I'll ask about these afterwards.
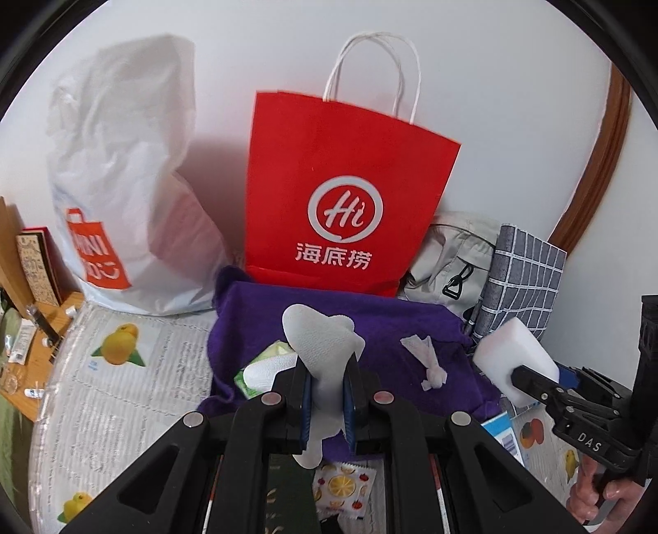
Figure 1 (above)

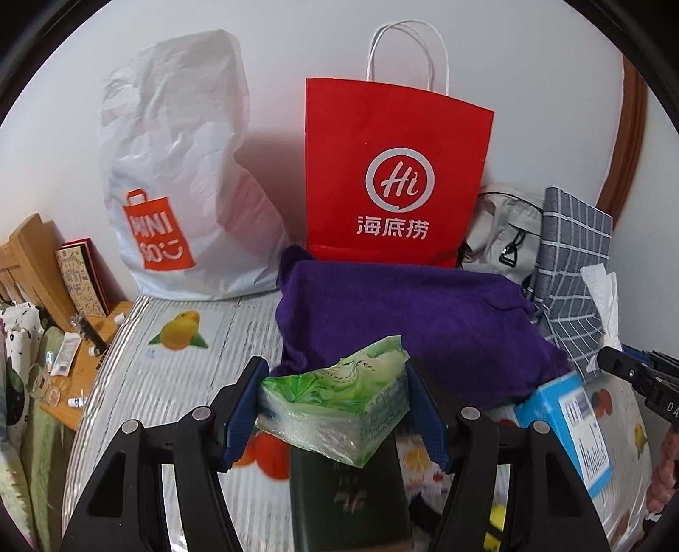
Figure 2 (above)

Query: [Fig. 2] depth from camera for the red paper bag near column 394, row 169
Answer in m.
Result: 0.276 m
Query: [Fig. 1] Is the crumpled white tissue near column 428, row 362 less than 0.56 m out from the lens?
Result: Yes
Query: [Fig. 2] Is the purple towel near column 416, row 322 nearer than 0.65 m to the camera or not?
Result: Yes
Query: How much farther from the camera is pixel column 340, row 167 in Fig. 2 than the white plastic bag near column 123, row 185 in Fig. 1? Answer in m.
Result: 0.127 m
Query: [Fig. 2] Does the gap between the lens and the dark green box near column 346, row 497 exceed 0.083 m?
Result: Yes
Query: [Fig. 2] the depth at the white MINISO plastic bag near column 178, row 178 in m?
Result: 0.192 m
